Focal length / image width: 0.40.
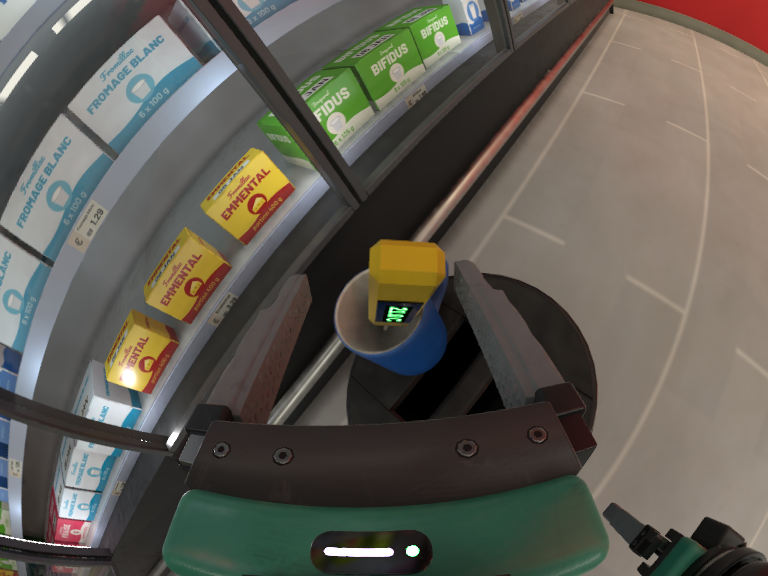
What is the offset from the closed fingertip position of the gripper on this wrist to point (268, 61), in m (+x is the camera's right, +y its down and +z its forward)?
(-0.145, -0.284, 0.126)

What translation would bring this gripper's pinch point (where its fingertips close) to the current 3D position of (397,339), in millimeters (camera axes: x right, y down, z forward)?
(16, 58, 151)

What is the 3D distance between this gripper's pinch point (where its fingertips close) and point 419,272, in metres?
0.036

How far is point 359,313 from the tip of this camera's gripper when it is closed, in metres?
0.122

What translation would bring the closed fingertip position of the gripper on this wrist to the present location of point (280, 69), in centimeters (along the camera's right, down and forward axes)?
(-13.3, -28.1, 14.3)

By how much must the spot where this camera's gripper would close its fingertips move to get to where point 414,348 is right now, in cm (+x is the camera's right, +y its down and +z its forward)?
(2.5, 5.1, 6.5)

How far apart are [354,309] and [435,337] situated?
77mm

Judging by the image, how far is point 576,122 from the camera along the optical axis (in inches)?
33.14

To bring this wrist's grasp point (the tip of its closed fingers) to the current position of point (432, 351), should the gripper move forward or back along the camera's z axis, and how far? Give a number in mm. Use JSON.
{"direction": "forward", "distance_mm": 97}

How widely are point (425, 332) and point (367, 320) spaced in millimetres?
82

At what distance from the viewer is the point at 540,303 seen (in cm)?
28.2

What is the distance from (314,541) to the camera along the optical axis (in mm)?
36

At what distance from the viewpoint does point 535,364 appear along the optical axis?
83 mm

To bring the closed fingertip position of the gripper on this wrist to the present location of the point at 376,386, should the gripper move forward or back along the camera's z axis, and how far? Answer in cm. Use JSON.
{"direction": "forward", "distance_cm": 14.4}

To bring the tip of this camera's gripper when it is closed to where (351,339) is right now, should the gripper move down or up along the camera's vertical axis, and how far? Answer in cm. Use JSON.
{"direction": "down", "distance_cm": 4.8}

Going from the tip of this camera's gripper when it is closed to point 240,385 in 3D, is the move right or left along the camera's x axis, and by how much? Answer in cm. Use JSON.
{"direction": "left", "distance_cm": 4.4}

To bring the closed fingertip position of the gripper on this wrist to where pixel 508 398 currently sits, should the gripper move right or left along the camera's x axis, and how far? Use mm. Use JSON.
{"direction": "right", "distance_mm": 42}

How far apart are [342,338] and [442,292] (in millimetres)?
114

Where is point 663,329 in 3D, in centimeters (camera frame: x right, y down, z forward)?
(65.5, 9.7, 49.8)

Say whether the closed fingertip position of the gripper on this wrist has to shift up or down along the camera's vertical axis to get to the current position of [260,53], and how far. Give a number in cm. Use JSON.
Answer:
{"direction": "up", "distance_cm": 28.9}
